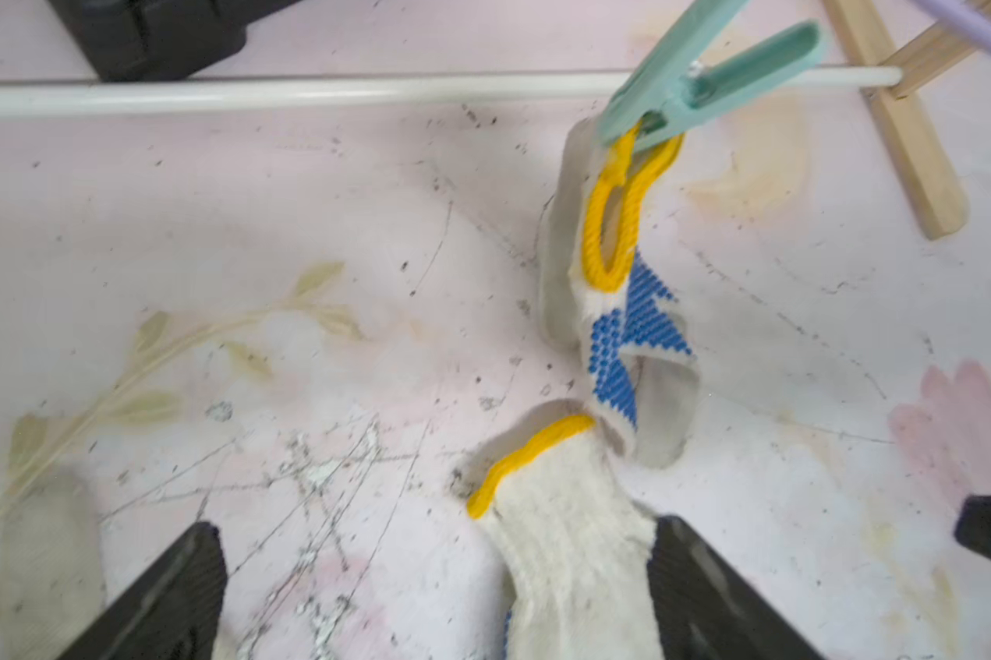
gripper approach distance the white rod at (267, 91): 0.196 meters
gripper aim correction toward the white rod at (267, 91): Left by 0.081 meters and up by 0.039 meters
